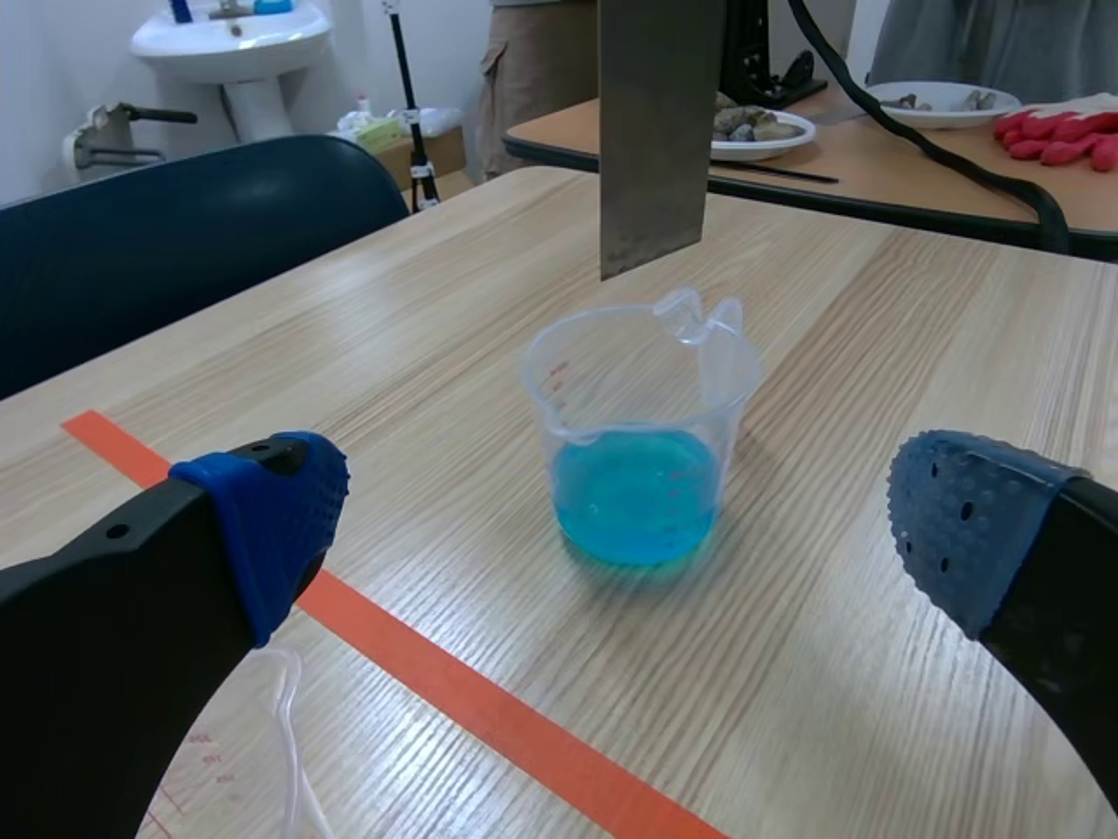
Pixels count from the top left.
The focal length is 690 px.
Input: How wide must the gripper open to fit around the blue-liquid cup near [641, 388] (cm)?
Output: about 7.8 centimetres
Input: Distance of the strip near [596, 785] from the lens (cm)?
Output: about 22.6 centimetres
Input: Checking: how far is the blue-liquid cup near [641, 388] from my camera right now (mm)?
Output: about 326 millimetres
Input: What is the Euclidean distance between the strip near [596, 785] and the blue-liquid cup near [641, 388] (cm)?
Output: about 17.2 centimetres
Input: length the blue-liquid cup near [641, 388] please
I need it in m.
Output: about 0.111 metres
